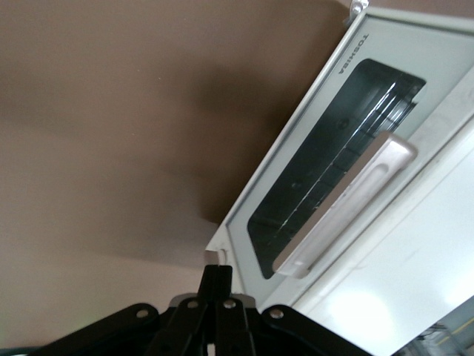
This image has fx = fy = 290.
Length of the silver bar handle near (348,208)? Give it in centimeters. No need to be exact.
13
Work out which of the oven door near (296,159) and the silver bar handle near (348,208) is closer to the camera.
silver bar handle
